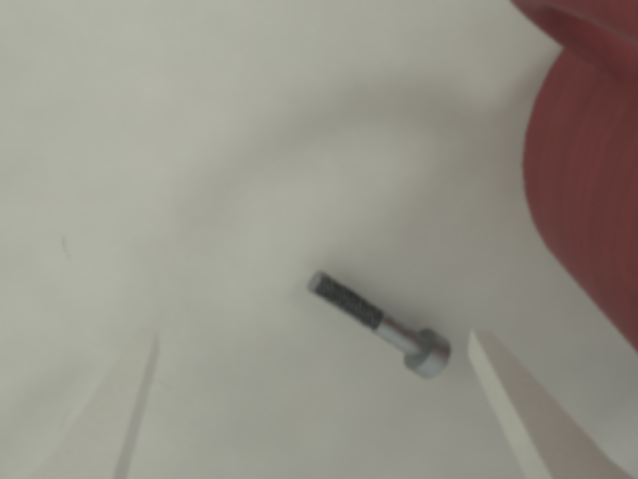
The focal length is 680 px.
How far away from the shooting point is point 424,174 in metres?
0.160

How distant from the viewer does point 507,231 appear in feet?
0.551

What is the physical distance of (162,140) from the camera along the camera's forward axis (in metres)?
0.152

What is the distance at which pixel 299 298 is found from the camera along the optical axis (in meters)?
0.172

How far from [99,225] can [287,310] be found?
0.051 meters

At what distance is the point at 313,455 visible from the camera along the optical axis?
0.194 meters

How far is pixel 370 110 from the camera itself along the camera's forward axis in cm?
15.3

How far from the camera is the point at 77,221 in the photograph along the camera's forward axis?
6.27 inches

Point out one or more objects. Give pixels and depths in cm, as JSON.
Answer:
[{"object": "bolt", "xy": [414, 344], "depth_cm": 17.0}]

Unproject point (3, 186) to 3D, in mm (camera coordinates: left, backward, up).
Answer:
(74, -154, 12)

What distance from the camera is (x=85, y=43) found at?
0.142 meters

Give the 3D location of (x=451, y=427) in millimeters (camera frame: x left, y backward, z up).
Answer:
(-35, -192, -50)

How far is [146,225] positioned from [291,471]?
0.084 meters
